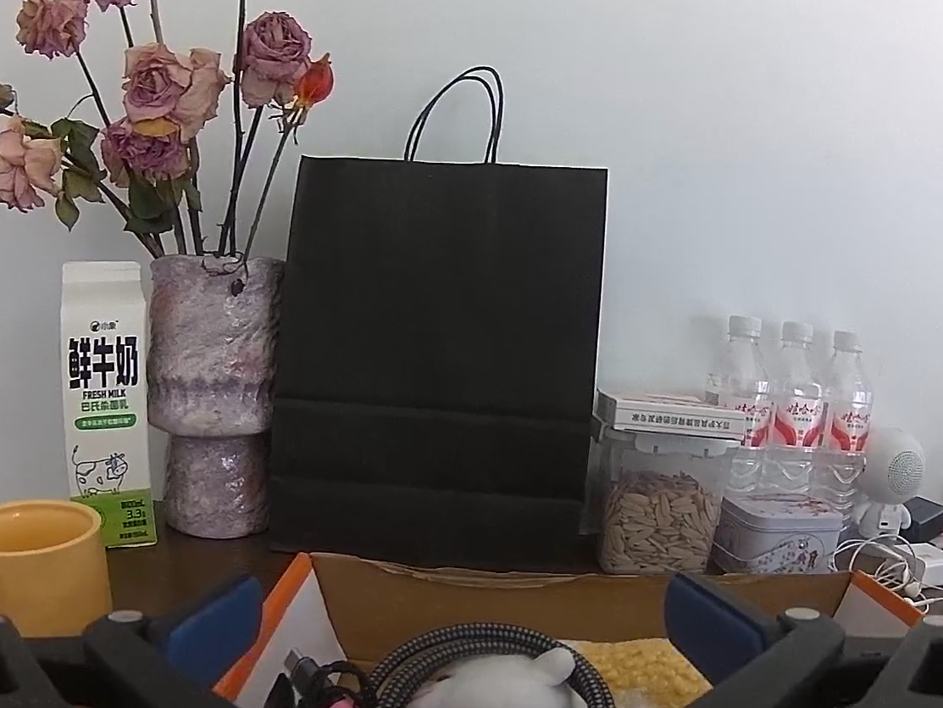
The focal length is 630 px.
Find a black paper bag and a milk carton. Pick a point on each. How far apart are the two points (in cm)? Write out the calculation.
Black paper bag: at (441, 292), depth ~ 48.5 cm
Milk carton: at (102, 292), depth ~ 43.8 cm
Gap in the image plane ~ 27.0 cm
Depth gap = 48.5 - 43.8 = 4.7 cm
Straight-line distance = sqrt(gap in the image plane**2 + depth gap**2) = sqrt(27.0**2 + 4.7**2) = 27.4 cm
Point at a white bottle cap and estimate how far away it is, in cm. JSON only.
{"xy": [743, 327], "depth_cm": 56.1}
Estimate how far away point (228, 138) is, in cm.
55.3
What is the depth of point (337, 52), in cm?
55.3
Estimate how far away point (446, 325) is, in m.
0.487
